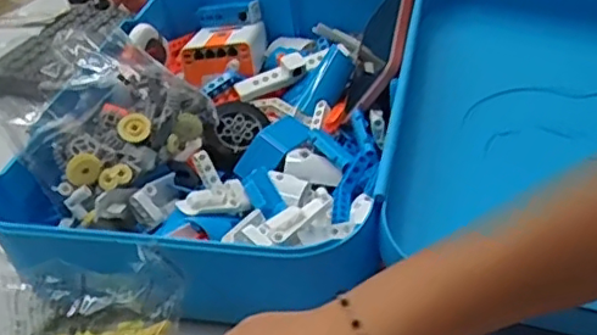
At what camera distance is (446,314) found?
0.310 m

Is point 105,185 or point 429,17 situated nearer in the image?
point 105,185

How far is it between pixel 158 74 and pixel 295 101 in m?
0.141

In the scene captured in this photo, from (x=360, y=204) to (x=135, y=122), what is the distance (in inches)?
7.44

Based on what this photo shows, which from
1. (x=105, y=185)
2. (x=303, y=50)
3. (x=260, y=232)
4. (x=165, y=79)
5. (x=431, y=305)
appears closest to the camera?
(x=431, y=305)

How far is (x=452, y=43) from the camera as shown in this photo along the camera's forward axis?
648 mm

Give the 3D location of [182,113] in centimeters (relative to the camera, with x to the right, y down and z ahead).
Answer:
(-9.3, -4.3, 55.9)

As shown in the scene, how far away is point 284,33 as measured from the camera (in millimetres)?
749

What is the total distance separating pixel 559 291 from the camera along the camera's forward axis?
1.079ft

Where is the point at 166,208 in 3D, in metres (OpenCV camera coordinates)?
(-0.102, 0.032, 0.536)

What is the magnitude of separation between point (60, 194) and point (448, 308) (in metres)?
0.316

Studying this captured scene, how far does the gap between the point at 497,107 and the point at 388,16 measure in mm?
170

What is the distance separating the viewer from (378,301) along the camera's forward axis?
0.319 m

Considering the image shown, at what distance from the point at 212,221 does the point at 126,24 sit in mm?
254

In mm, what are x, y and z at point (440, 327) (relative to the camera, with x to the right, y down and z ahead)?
(66, 74, 312)

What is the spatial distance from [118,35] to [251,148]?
0.475ft

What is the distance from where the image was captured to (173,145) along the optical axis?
0.557m

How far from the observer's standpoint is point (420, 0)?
64.2 cm

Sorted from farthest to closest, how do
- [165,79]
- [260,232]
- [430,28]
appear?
[430,28] > [165,79] > [260,232]

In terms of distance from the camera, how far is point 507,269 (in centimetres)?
31.2

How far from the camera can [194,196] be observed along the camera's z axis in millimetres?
528

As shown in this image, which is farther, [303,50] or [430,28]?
[303,50]

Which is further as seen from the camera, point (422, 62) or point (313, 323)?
point (422, 62)
